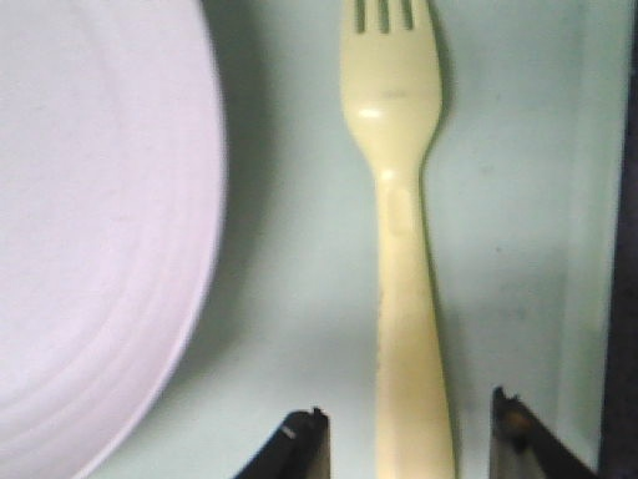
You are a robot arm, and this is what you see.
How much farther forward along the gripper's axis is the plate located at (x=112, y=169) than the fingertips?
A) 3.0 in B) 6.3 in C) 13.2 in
A) 3.0 in
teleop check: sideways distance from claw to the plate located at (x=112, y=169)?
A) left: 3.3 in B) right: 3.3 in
A) left: 3.3 in
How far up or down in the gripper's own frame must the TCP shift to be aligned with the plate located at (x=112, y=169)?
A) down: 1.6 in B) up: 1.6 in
B) up: 1.6 in
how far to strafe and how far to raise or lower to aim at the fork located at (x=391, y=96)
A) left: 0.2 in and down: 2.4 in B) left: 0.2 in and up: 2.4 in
B) left: 0.2 in and up: 2.4 in
